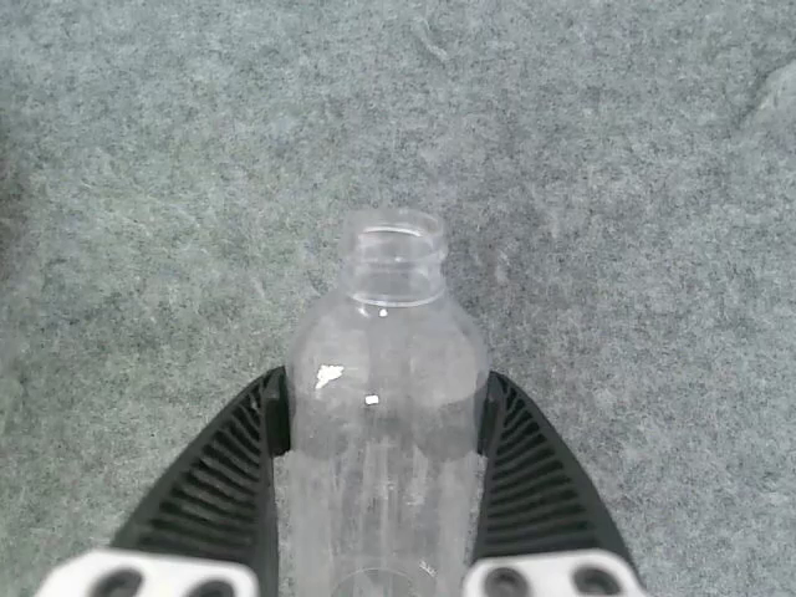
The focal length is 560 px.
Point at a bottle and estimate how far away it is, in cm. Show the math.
Location: (388, 366)
Endpoints: (291, 401), (480, 406)
Span in the image = √((480 − 291)² + (406 − 401)²) = 189 px
True span ≈ 4.2 cm
Distance = focal length × true span / span in the image = 560 × 4.2 / 189 = 12.4 cm
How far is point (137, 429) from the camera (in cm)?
21.5
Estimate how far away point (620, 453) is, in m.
0.222
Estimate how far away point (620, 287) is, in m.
0.235
